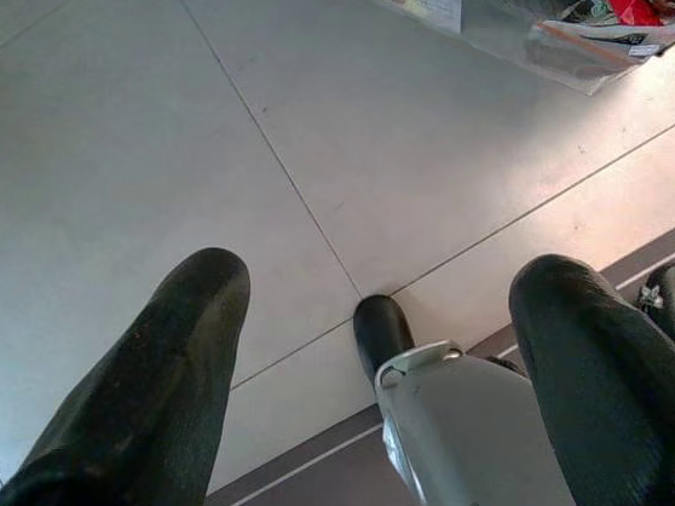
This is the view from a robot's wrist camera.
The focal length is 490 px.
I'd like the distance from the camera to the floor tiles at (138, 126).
Approx. 0.643m.
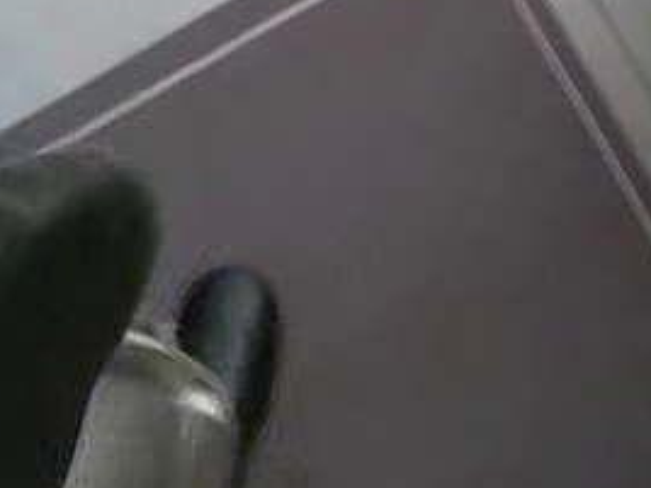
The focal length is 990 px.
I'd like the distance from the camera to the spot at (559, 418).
Approx. 0.677m.
